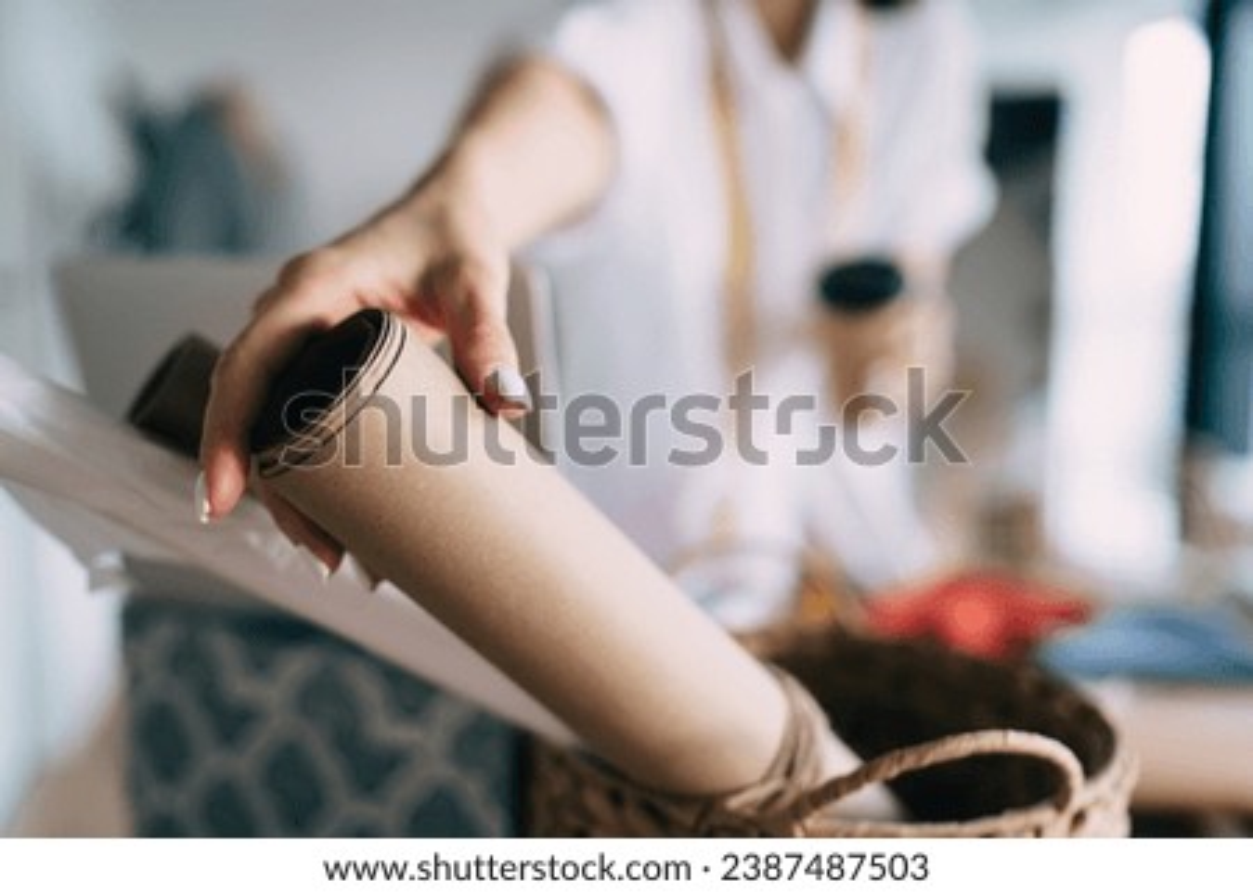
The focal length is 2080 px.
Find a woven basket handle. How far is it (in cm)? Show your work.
Location: (950, 756)
Endpoints: (786, 811), (1078, 761)
Size in the image = sqrt((1078 - 786)**2 + (811 - 761)**2) = 296 px
Real size ~ 14.2 cm
Depth = focal length * real size / size in the image = 2080 * 14.2 / 296 = 99.8 cm
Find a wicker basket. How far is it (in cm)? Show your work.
Location: (900, 739)
Endpoints: (533, 783), (1117, 739)
Size in the image = sqrt((1117 - 533)**2 + (783 - 739)**2) = 586 px
Real size ~ 33.9 cm
Depth = focal length * real size / size in the image = 2080 * 33.9 / 586 = 120.3 cm
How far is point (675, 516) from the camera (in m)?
1.764
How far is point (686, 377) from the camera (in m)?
1.821
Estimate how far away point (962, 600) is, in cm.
148.4
